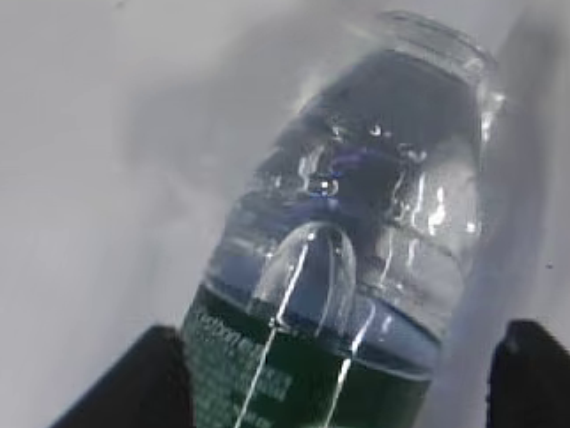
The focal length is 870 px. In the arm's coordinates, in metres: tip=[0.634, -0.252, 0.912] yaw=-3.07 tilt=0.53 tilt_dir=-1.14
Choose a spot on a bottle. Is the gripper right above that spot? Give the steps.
Bottle: at (312, 331)
Spot straight below the gripper: (391, 302)
Gap right in the image ≈ -0.016 m
Gap up in the image ≈ -0.006 m
Image right, in the arm's axes = (cos(yaw), sin(yaw)) = (cos(-3.07), sin(-3.07)) = (-0.997, -0.072)
Image up, in the arm's axes = (-sin(yaw), cos(yaw)) = (0.072, -0.997)
Move = gap right × image right + gap up × image up = -0.016 × (-0.997, -0.072) + (-0.006) × (0.072, -0.997) = (0.016, 0.007) m
New position = tip + move = (0.634, -0.252) + (0.016, 0.007) = (0.650, -0.245) m
Length of the move = √(0.016² + 0.007²) = 0.017 m
Lined up (within 0.02 m)? 0.017 < 0.02, so yes
